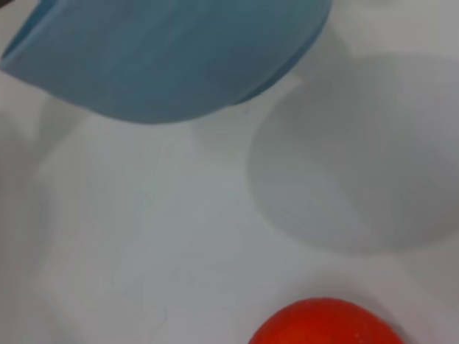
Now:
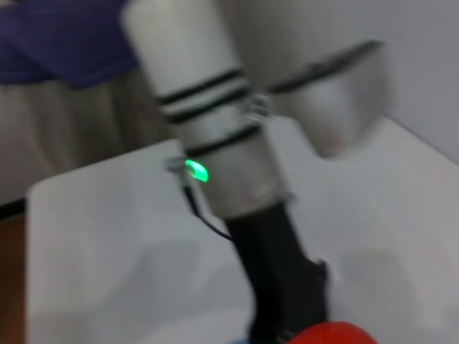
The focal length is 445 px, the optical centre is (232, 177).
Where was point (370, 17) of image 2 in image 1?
out of view
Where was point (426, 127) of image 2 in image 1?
out of view
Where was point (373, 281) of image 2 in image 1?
[372, 62]
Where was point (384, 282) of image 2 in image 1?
[389, 59]
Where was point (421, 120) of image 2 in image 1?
out of view
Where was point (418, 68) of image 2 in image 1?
out of view
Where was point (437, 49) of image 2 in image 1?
out of view
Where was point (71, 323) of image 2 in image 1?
out of view
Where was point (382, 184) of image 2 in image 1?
out of view
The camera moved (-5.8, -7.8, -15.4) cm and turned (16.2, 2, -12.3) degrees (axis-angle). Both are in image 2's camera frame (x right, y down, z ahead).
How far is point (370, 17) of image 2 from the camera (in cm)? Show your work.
Match in image 1: out of view, so can't triangulate
Depth ≈ 64.0 cm
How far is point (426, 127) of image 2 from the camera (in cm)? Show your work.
Match in image 1: out of view, so can't triangulate
Depth ≈ 64.4 cm
